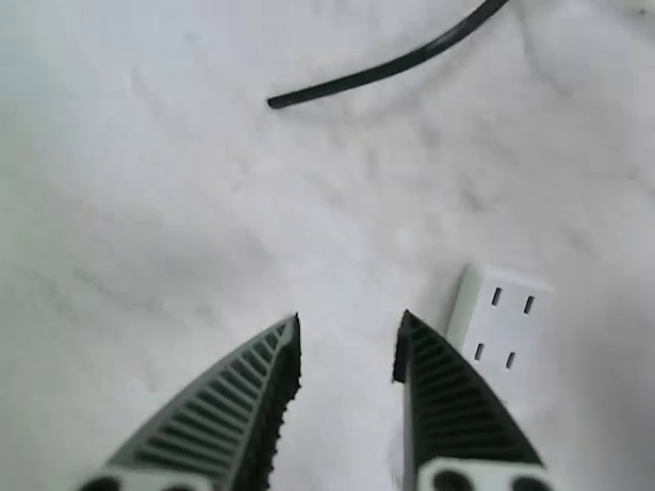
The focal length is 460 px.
As the crow flies, the surface at x=110, y=97 to the surface at x=478, y=205 is 13 centimeters.
The estimated distance from the surface at x=136, y=303 to the white outlet block @ x=498, y=325 is 14 centimeters.
The range from the camera to the white outlet block @ x=498, y=325 is 18 centimeters.
